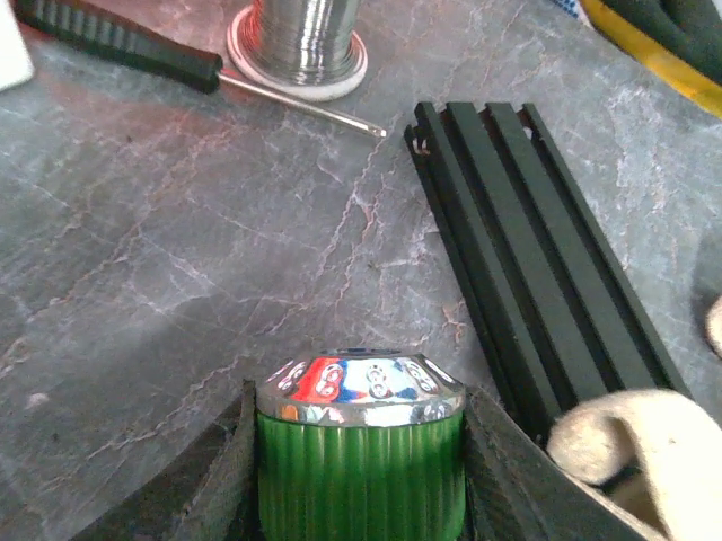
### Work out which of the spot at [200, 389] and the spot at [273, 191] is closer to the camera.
spot at [200, 389]

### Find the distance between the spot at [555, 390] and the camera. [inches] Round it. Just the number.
6

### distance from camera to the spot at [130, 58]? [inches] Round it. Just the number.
7

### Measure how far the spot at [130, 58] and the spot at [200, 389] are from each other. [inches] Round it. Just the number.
5

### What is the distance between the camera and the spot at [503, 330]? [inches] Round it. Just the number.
6

